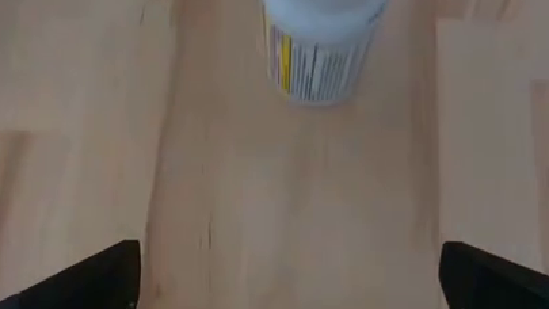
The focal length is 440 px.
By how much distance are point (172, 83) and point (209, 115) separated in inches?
1.08

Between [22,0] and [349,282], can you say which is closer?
[349,282]

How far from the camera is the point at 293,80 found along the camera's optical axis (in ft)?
0.676

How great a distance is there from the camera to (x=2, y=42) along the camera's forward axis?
241mm

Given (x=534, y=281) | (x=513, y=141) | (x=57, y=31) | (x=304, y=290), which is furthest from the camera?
(x=57, y=31)

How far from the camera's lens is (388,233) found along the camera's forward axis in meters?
0.206

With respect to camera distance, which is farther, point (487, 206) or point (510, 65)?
point (510, 65)

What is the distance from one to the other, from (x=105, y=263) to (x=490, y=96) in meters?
0.208

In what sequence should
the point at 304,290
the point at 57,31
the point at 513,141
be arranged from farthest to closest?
the point at 57,31, the point at 513,141, the point at 304,290

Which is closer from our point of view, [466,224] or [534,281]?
[534,281]

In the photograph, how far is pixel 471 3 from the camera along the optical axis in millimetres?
245

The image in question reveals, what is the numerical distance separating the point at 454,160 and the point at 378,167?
37mm

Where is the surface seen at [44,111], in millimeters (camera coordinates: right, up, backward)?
(-121, 22, -228)

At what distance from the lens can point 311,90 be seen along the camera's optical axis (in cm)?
21.0

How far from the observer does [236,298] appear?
198 millimetres

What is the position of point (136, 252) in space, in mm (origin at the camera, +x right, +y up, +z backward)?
(-32, -23, -100)

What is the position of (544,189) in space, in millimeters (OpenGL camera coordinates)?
(129, -17, -213)

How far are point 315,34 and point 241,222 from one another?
0.302ft

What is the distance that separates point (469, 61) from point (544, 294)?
0.597 ft

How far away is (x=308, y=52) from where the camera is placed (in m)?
0.180

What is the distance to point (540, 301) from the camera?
0.247 ft

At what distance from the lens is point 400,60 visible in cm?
23.5

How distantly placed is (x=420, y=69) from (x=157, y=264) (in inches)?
6.49
